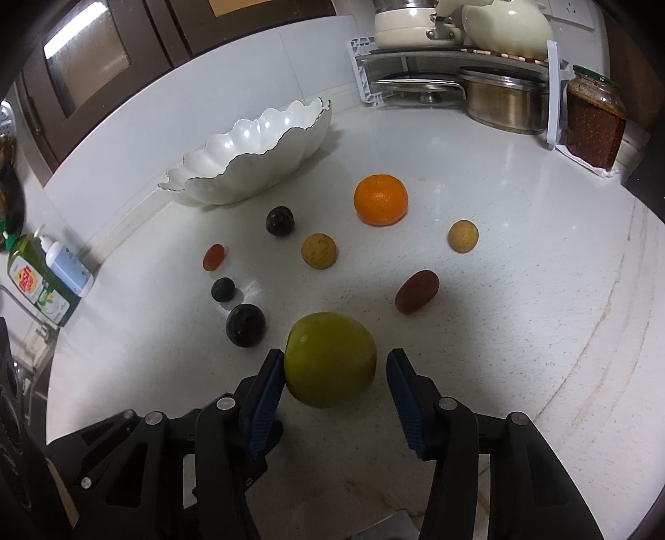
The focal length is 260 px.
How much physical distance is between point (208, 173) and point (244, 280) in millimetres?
305

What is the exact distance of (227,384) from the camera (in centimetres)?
15.3

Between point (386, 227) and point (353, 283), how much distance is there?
0.199 feet

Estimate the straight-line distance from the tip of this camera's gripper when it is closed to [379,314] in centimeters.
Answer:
4.2

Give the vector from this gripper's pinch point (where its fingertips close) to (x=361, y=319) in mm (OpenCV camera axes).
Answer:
(14, -15, 30)

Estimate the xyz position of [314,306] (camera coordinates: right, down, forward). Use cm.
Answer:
(-1.5, 1.4, 17.4)

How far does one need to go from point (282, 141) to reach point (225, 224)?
12.0 cm

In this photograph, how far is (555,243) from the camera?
0.485 feet

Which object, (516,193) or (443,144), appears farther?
(443,144)

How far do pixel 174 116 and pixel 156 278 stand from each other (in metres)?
0.332

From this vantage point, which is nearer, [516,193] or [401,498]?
[401,498]

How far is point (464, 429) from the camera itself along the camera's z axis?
61 mm

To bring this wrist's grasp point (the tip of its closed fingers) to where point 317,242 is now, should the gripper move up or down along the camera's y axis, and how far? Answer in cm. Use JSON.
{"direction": "up", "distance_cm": 6.7}

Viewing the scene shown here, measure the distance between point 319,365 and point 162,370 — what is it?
16.4cm

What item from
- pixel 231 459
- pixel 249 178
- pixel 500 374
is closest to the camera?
pixel 231 459

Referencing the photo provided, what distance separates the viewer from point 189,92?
319 mm

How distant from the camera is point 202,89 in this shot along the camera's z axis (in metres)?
0.329

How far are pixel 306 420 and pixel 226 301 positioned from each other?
4.80 inches

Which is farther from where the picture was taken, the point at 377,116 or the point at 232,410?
the point at 377,116

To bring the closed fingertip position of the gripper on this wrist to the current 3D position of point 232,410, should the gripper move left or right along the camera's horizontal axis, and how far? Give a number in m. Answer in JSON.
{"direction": "left", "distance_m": 0.036}

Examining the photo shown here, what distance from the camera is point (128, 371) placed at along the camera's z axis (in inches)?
7.14

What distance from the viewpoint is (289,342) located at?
0.370 ft

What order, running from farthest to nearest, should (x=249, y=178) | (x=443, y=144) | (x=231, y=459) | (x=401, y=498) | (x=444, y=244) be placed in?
(x=443, y=144), (x=249, y=178), (x=444, y=244), (x=401, y=498), (x=231, y=459)

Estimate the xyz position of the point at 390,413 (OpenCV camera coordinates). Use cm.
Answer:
(2.8, 6.6, 11.9)

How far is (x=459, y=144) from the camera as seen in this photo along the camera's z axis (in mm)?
273

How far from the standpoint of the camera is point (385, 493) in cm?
9.2

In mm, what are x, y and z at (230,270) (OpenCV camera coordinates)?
(-99, -14, 225)
